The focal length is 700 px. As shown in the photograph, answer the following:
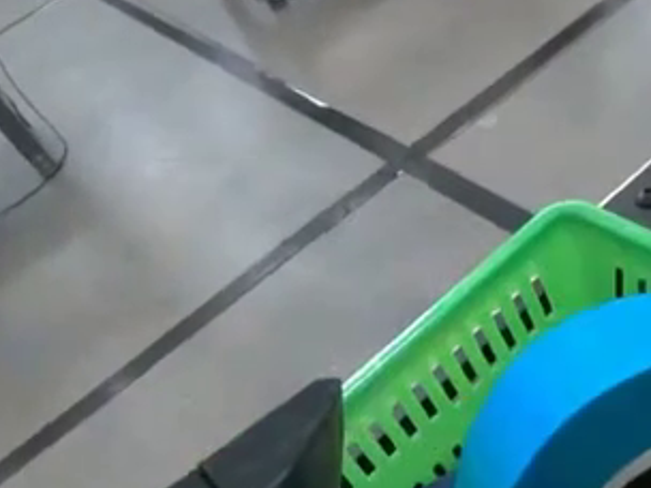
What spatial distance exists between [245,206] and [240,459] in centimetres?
197.5

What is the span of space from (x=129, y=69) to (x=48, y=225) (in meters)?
1.026

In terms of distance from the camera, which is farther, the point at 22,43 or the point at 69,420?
the point at 22,43

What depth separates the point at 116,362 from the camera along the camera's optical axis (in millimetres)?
1762

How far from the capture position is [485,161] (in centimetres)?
174.3

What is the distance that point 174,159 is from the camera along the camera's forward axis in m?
2.425

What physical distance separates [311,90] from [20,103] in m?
1.660

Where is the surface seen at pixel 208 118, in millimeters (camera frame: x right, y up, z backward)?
(-397, 434, -2537)

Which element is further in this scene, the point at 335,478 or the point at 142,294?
the point at 142,294

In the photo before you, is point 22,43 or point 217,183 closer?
point 217,183

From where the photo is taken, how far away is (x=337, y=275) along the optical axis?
5.422ft

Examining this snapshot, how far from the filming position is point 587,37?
197.0cm

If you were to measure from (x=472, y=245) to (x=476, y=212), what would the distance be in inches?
4.22

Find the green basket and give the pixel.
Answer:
[515,328]

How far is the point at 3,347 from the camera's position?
202.2 cm

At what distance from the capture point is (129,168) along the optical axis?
8.252 ft

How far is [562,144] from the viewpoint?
1672 mm

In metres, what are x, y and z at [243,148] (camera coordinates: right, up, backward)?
(-0.252, 0.299, -2.286)
